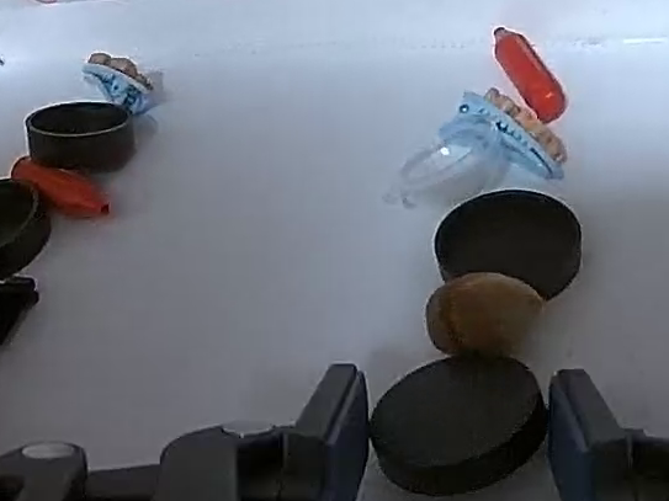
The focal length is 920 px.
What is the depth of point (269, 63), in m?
0.299
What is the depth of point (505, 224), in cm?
21.5
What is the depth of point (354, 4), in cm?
29.5
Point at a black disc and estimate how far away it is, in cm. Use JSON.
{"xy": [455, 426], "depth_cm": 16.5}
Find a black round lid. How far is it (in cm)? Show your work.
Pixel: (524, 236)
Edges: (438, 225), (580, 252)
Apparent size = √((580 − 438)² + (252 − 225)²) = 145 px
Real size ≈ 3.5 cm
Depth = focal length × real size ÷ apparent size = 920 × 3.5 ÷ 145 = 22.2 cm
